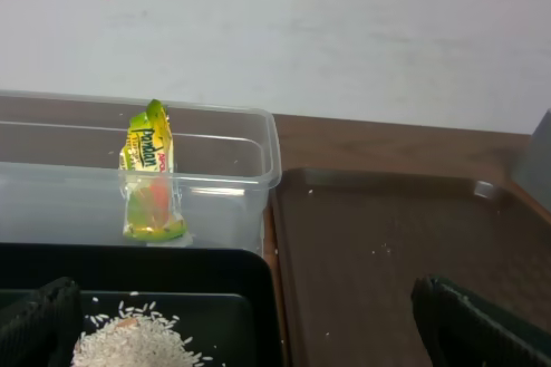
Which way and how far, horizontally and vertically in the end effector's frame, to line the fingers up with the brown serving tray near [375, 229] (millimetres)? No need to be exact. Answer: right 134 millimetres, then down 149 millimetres
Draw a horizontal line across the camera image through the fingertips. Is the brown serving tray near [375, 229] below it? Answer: no
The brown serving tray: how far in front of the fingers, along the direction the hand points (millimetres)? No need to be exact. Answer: roughly 236 millimetres
